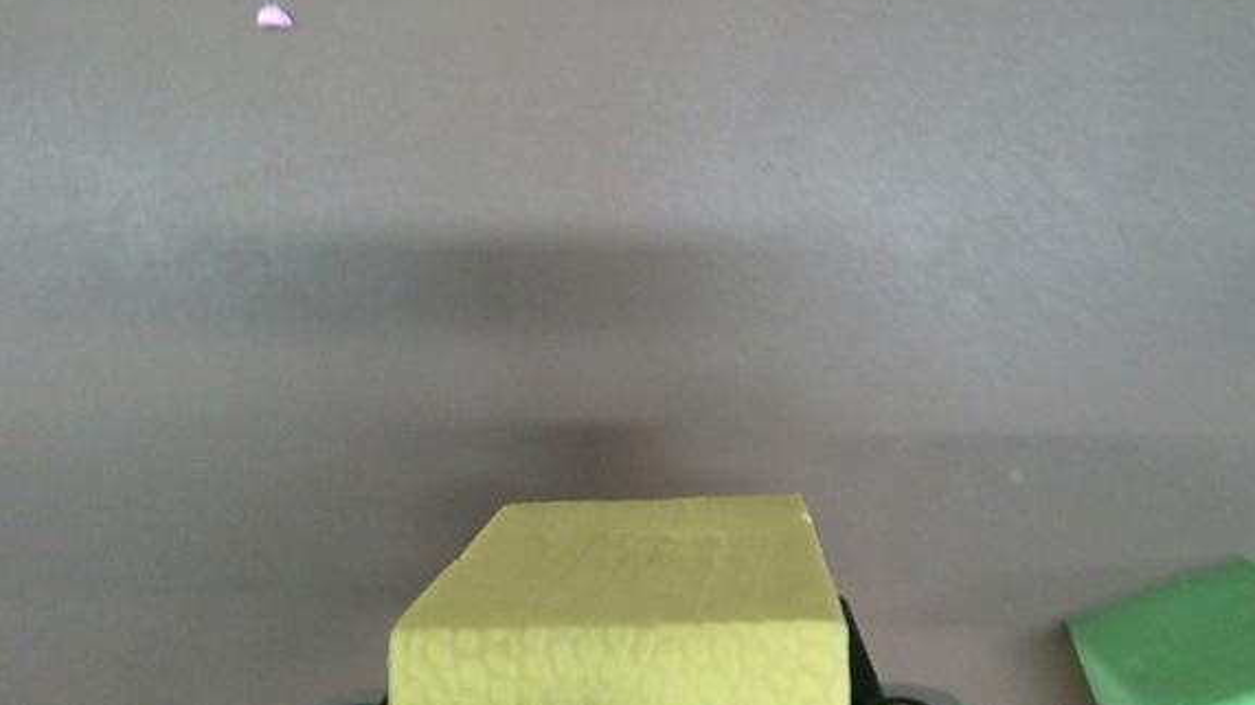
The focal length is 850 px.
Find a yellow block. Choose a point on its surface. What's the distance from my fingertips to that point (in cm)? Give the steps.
Where the fingertips would meet: at (649, 629), depth ≈ 16.4 cm
Yellow block: at (624, 668), depth ≈ 11.2 cm
Forward = object depth − fingertip depth = 11.2 − 16.4 = -5.2 cm
Right of the fingertips ≈ 0.0 cm
Down from the fingertips ≈ -1.4 cm
Distance = √(forward² + right² + down²) = √((-5.2)² + 0.0² + (-1.4)²) = 5.4 cm
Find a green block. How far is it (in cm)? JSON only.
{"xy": [1253, 695], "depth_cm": 21.6}
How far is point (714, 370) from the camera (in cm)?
26.7
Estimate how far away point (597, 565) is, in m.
0.139
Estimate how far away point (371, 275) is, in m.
0.270
